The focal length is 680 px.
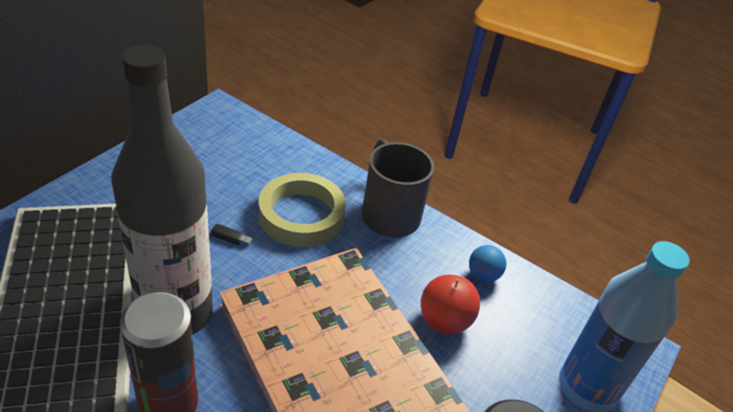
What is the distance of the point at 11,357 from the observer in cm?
62.4

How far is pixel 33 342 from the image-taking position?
2.084 feet

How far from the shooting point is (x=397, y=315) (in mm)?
702

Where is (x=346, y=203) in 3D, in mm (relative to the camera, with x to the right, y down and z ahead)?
(-25, -3, 847)

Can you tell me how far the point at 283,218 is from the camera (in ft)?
2.674

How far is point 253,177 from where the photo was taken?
86.2 centimetres

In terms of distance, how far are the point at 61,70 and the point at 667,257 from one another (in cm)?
70.1

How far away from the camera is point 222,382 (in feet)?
2.123

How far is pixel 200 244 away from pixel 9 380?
208 millimetres

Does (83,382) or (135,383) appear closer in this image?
(135,383)

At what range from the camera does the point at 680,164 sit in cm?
212.7

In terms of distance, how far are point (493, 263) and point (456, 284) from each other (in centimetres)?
8.0

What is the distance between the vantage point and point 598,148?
179.2cm

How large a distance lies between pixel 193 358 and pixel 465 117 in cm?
172.1

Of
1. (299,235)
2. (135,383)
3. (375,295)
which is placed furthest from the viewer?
(299,235)

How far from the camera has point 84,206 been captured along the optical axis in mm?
773

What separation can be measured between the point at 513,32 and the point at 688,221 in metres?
0.770

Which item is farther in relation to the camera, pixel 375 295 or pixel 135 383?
pixel 375 295

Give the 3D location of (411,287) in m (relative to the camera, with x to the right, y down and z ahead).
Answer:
(0.051, 0.091, 0.760)

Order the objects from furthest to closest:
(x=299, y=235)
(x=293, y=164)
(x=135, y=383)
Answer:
1. (x=293, y=164)
2. (x=299, y=235)
3. (x=135, y=383)

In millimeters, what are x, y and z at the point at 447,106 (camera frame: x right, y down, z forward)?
(265, -324, 2210)

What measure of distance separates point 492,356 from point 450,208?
45.73 inches

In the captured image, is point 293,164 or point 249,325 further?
point 293,164
